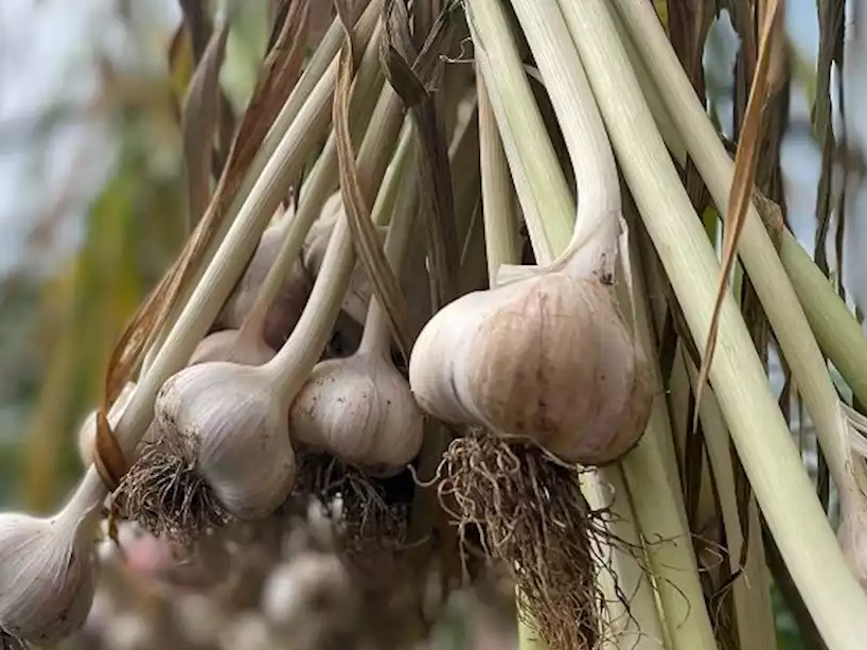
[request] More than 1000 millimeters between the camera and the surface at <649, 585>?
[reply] no
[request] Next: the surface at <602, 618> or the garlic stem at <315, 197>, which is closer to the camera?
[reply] the surface at <602, 618>
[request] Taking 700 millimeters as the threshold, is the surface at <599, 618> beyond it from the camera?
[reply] no
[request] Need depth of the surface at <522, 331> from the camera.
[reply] about 394 millimeters
